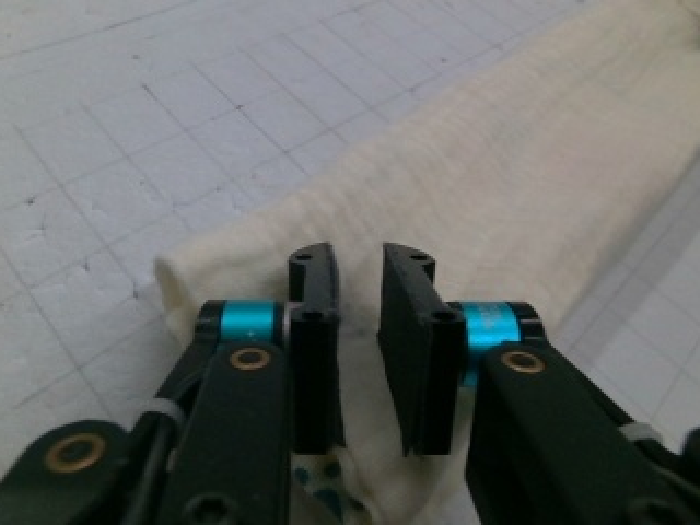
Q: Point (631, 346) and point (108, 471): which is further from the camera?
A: Point (631, 346) is deeper.
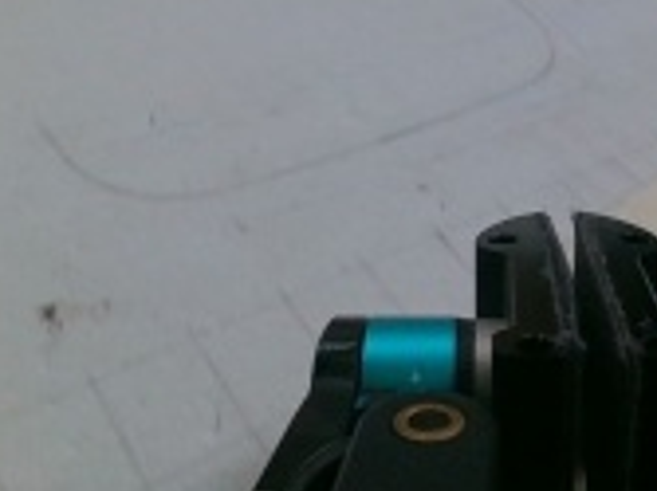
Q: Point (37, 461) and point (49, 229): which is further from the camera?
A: Point (49, 229) is deeper.
